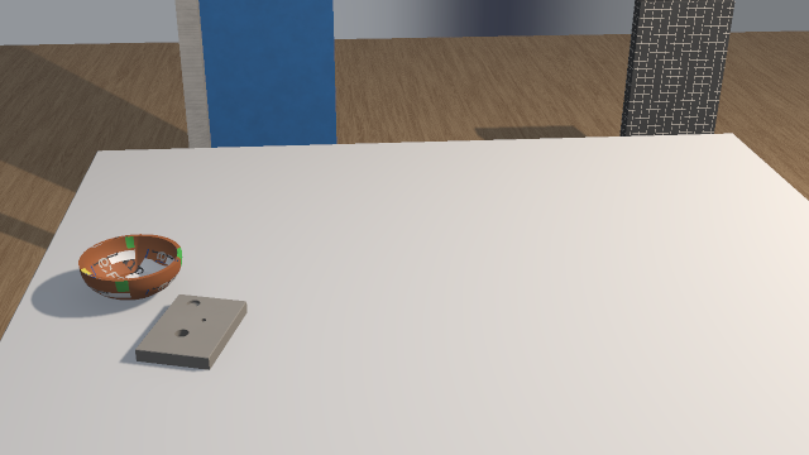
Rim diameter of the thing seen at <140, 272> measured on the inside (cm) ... 9
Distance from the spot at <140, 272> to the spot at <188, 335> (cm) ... 15
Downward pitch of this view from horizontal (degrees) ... 26
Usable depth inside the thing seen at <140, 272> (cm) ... 3
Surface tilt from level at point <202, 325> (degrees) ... 1
